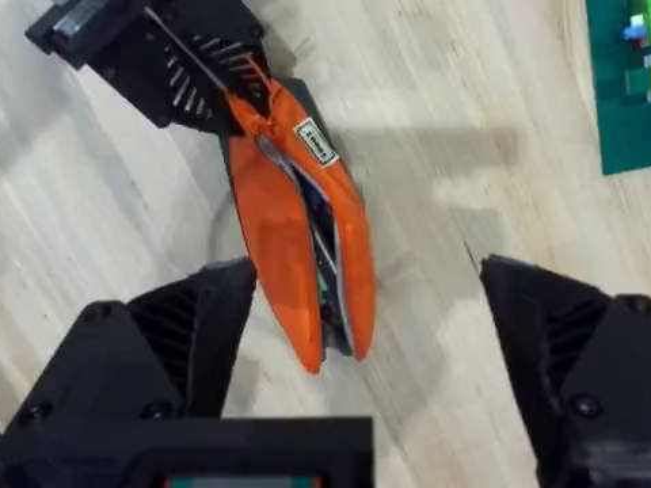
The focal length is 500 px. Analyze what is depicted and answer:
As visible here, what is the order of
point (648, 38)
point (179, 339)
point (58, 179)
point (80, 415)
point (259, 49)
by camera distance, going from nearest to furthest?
point (80, 415)
point (179, 339)
point (259, 49)
point (648, 38)
point (58, 179)

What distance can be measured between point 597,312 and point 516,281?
1.15 inches

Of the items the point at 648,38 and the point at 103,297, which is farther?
the point at 103,297

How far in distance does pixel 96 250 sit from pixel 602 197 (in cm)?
43.3

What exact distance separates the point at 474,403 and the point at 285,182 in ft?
0.900

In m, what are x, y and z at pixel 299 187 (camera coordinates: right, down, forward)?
(-0.017, -0.038, 0.335)

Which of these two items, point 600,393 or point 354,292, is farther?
point 354,292

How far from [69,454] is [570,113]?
0.419 meters

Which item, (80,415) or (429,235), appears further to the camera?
(429,235)

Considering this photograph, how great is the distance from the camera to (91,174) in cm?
42.2

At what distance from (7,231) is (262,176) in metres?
0.239

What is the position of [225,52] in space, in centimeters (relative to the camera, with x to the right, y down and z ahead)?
(-5.8, -11.3, 29.7)

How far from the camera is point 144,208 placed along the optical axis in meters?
0.426

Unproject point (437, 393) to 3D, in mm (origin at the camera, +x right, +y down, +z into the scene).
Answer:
(103, 137, 450)

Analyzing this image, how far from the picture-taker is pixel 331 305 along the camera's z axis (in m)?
0.390

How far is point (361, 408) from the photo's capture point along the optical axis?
0.455 meters

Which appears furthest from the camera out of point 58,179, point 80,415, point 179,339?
point 58,179

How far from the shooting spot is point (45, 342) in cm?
45.3

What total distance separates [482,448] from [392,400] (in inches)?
3.88

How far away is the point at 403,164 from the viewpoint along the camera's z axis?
41.1cm

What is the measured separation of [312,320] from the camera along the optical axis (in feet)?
1.137

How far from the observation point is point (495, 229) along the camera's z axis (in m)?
0.418

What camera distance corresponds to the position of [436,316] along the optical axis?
435 millimetres
